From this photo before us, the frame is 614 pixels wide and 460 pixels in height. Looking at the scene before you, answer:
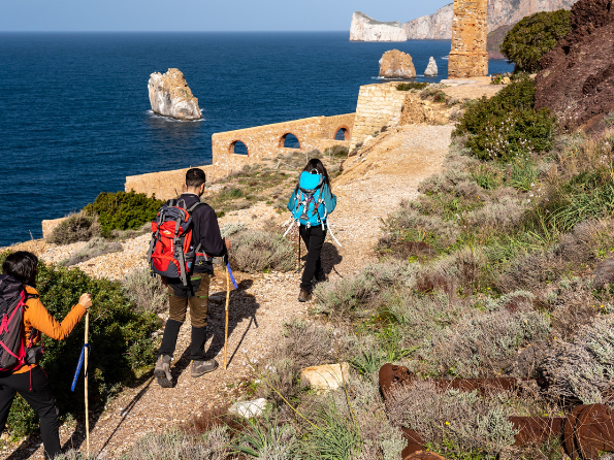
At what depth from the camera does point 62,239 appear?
17821 mm

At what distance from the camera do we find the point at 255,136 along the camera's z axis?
32.4m

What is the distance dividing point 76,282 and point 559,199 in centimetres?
626

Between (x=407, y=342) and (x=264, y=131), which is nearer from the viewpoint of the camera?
(x=407, y=342)

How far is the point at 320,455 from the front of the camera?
363 cm

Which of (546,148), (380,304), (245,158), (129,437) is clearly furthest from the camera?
(245,158)

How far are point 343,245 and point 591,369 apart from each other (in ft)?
19.3

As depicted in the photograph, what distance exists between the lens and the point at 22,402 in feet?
14.6

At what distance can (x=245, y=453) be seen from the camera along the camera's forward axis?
3.89 m

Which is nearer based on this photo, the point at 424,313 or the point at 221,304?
the point at 424,313

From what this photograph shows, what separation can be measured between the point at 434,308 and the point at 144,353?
300 cm

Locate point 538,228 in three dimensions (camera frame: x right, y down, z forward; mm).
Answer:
(3203, -22, 7175)

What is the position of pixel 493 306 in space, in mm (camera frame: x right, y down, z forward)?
(1836, 755, 5112)

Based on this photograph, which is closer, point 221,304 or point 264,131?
point 221,304

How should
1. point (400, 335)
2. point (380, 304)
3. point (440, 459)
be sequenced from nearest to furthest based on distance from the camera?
point (440, 459)
point (400, 335)
point (380, 304)

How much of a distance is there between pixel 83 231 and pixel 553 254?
52.9 feet

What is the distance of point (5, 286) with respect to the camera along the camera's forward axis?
3440mm

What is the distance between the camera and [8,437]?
4.45 metres

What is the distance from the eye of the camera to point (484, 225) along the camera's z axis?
314 inches

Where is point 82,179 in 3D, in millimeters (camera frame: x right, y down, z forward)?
(-17682, -3952, 42908)

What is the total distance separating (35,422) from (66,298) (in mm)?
1409

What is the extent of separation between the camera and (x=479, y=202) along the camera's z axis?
31.8ft

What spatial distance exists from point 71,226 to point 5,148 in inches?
1633
